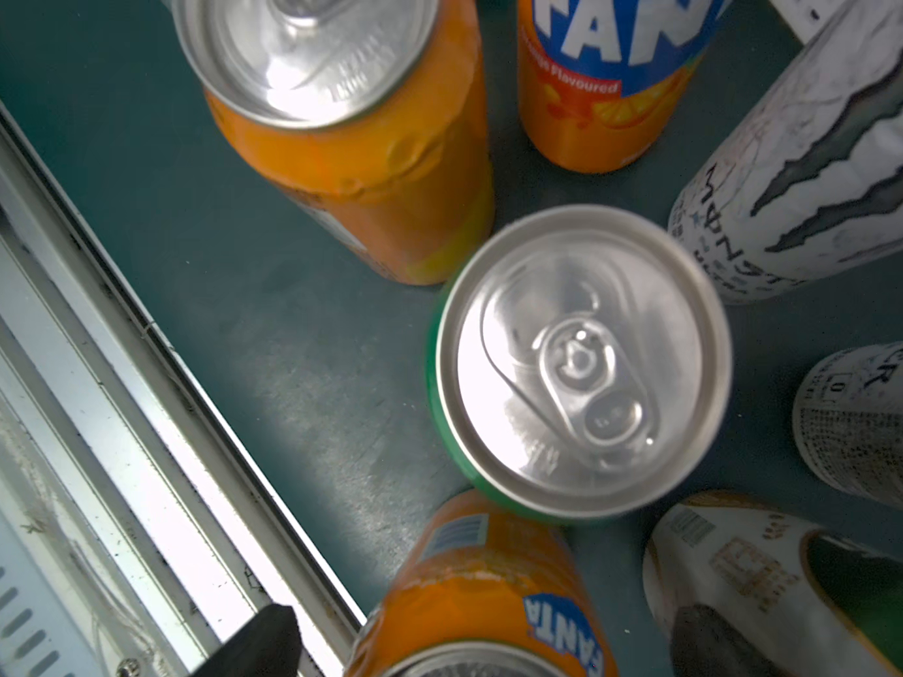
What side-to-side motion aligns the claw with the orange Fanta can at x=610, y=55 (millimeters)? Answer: 37 to the right
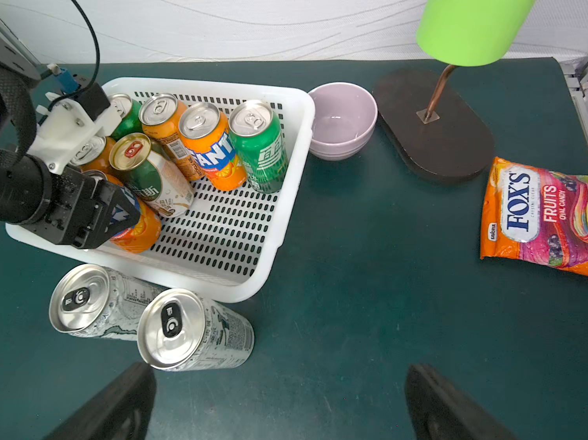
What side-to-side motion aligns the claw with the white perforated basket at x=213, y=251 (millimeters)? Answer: 91 to the left
